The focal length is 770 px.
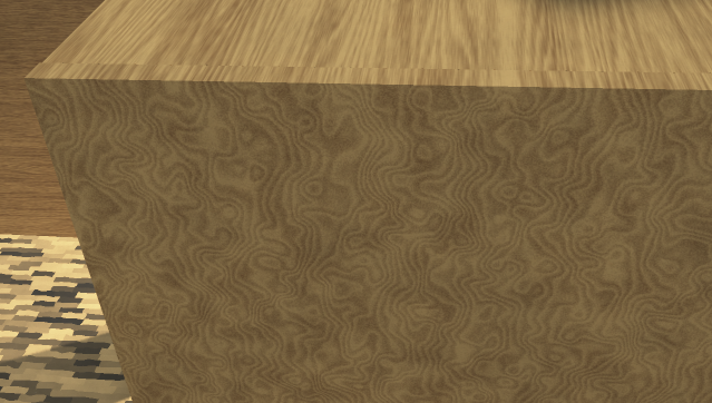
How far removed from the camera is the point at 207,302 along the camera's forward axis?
305mm

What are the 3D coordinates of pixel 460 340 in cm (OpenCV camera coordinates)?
(4.1, 5.4, 30.1)

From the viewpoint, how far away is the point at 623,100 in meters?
0.23

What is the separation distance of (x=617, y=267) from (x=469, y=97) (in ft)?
0.28

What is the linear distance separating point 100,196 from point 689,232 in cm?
20.6

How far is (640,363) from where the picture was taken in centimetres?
29.7

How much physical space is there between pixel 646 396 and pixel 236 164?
0.615 feet

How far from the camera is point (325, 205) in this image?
26.9cm

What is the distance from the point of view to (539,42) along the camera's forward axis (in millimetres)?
257

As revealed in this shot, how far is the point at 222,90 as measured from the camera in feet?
0.81

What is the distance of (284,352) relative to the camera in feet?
1.04

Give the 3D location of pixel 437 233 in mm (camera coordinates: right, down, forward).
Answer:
(29, 11, 271)

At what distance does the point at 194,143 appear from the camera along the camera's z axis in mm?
260

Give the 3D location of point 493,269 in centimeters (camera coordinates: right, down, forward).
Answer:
(5.0, 2.5, 27.8)

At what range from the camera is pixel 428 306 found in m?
0.29
